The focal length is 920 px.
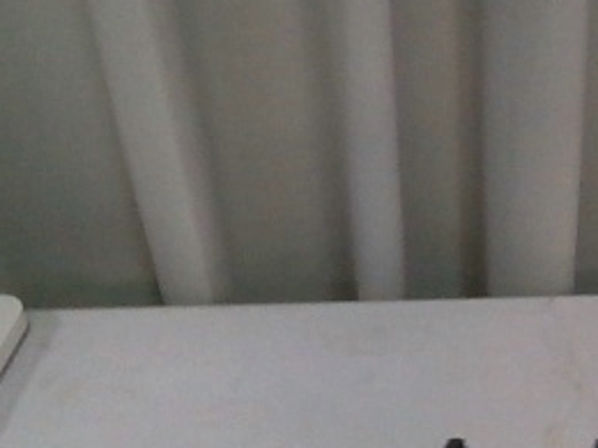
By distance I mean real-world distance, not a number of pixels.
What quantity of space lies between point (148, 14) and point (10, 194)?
0.181m

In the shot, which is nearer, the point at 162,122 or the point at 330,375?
the point at 330,375

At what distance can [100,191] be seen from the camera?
24.77 inches

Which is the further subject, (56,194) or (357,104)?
(56,194)

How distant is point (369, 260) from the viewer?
59.0cm

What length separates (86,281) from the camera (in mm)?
671

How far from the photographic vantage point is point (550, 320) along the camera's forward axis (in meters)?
0.533

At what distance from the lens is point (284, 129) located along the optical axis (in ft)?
1.912

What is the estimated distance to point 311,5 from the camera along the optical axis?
536mm

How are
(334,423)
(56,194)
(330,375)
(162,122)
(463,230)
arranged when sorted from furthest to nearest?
1. (56,194)
2. (463,230)
3. (162,122)
4. (330,375)
5. (334,423)

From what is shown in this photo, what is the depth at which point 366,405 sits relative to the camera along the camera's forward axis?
0.484 metres

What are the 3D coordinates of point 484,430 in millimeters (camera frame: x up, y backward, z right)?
(-105, -454, 94)

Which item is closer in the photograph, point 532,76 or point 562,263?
point 532,76

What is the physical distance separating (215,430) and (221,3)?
0.242m

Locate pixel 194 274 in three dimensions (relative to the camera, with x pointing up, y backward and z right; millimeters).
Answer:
(-33, -612, -66)

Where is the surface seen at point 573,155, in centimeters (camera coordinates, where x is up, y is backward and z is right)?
(4.1, -52.4, 16.1)

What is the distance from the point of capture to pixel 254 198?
61.2 centimetres

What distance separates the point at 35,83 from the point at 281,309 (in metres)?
0.203

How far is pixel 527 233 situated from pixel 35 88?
31.4 centimetres

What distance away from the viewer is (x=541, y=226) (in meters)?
0.547

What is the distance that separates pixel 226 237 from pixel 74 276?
119 millimetres

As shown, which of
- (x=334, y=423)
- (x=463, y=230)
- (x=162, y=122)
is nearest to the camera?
(x=334, y=423)

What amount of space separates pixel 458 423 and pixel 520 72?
0.197m
